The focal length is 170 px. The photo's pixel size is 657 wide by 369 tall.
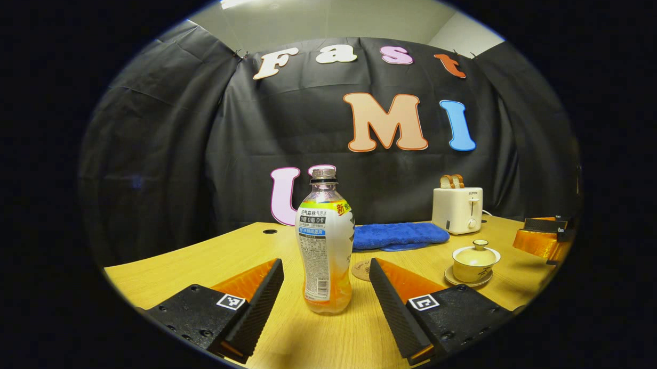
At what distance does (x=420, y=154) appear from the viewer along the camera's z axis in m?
0.627

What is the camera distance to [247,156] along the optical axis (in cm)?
72.8

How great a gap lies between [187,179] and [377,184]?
31.92 inches

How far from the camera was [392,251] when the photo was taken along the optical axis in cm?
35.1

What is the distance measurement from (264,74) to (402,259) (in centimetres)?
116.1

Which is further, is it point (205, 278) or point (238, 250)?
point (238, 250)

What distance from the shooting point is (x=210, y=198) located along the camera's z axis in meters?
0.652

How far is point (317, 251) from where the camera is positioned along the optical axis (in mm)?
140

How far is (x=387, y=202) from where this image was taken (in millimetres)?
653

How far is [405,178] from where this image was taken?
639mm

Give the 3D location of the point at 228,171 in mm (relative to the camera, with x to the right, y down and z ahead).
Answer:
(-461, -69, 689)

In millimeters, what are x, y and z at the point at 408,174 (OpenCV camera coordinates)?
(324, -45, 636)

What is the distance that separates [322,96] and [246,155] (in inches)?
18.61

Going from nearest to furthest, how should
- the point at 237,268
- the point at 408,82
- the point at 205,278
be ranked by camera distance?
1. the point at 205,278
2. the point at 237,268
3. the point at 408,82

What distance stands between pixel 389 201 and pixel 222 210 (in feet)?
2.401

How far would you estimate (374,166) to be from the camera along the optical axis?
66.0cm

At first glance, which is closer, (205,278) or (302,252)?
(302,252)

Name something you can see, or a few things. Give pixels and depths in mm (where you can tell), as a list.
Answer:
- cream teacup (473, 263)
- round coaster (362, 269): 272 mm
- capless water bottle (325, 242)
